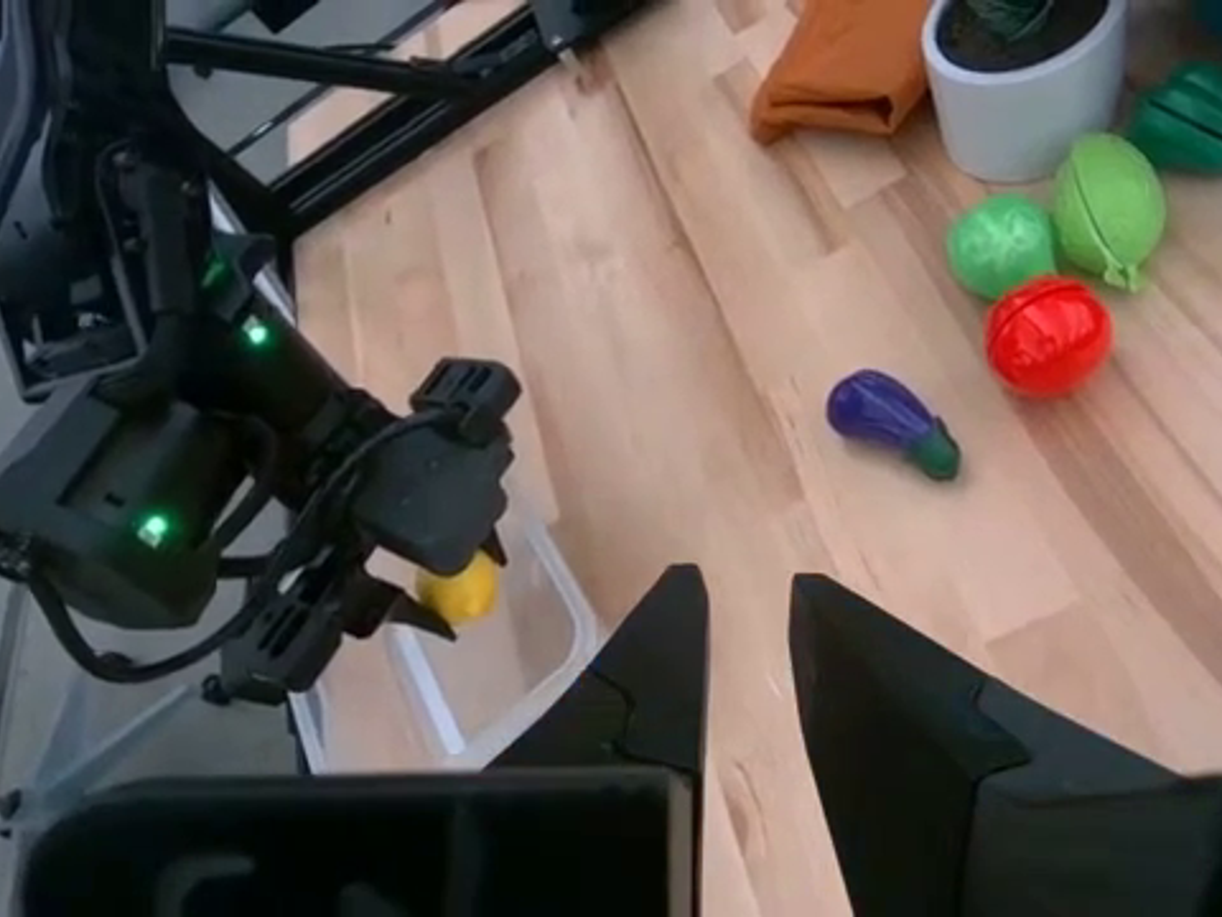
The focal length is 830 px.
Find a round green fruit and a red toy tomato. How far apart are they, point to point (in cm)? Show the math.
Round green fruit: at (1111, 192), depth: about 39.0 cm
Red toy tomato: at (1050, 329), depth: about 36.9 cm
Gap across the image: about 8.0 cm
Depth gap = 39.0 - 36.9 = 2.1 cm
Distance = sqrt(gap across the image^2 + depth gap^2) = sqrt(8.0^2 + 2.1^2) = 8.3 cm
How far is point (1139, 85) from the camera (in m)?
0.451
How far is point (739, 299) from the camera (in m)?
0.514
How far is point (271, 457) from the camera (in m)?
0.330
